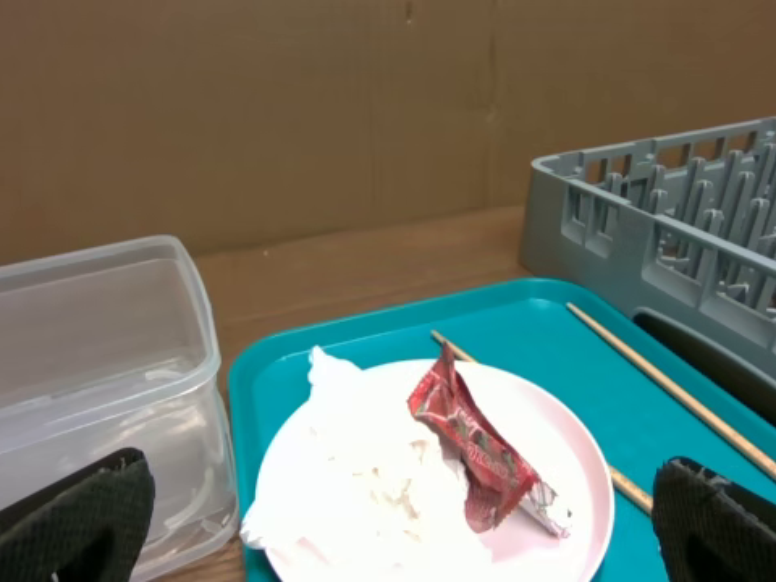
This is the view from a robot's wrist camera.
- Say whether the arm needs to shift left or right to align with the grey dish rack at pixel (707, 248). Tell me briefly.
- To grasp the grey dish rack at pixel (707, 248), the jaws have to slide right.
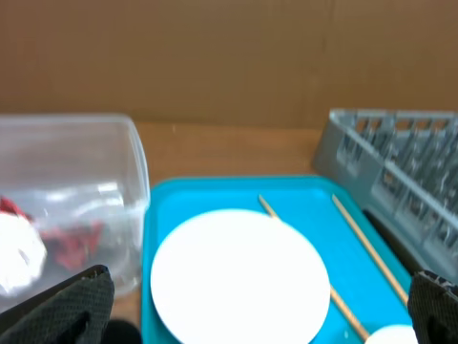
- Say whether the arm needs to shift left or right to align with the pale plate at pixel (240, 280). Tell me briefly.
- To grasp the pale plate at pixel (240, 280), the jaws have to slide left.
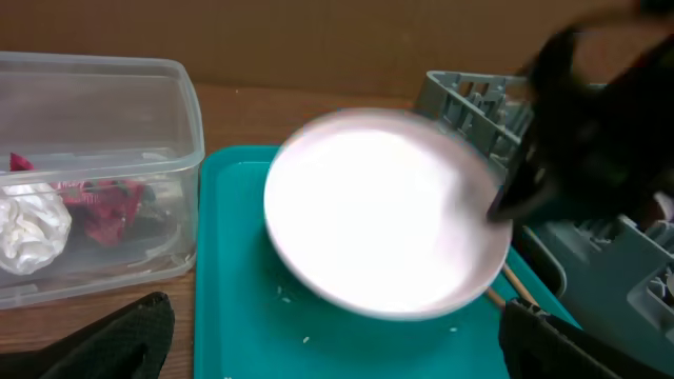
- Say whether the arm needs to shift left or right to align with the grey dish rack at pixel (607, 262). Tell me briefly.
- To grasp the grey dish rack at pixel (607, 262), the jaws have to slide right.
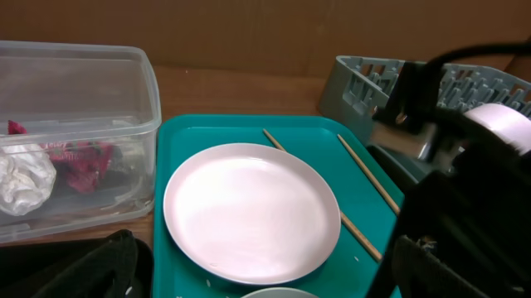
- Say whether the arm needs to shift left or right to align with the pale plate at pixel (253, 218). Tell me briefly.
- To grasp the pale plate at pixel (253, 218), the jaws have to slide left.
